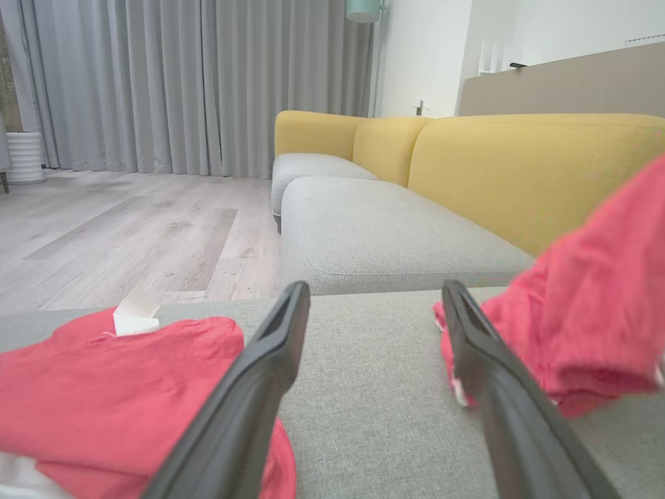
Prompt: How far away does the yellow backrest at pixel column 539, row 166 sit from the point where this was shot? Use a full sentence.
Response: The estimated depth of the yellow backrest at pixel column 539, row 166 from the camera is 79.5cm.

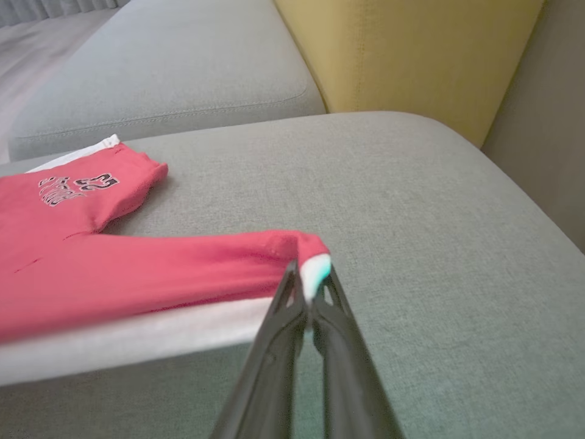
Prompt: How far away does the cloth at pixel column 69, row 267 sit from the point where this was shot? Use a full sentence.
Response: The estimated depth of the cloth at pixel column 69, row 267 from the camera is 18.8cm.

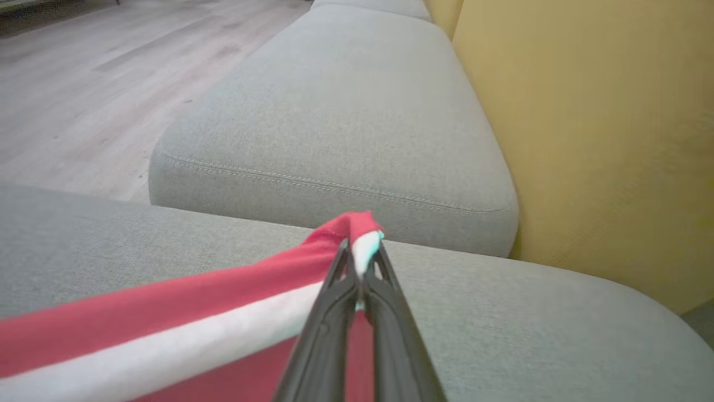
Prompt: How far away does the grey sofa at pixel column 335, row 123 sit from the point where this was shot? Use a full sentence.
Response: The estimated depth of the grey sofa at pixel column 335, row 123 from the camera is 40.5cm.

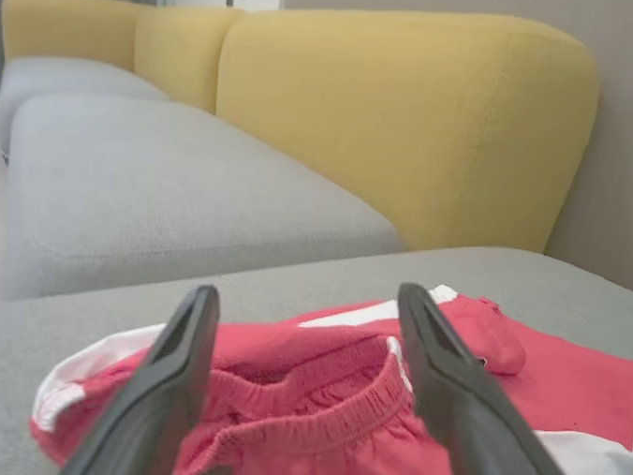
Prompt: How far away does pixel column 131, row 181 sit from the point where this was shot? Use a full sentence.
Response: The estimated depth of pixel column 131, row 181 from the camera is 64.4cm.

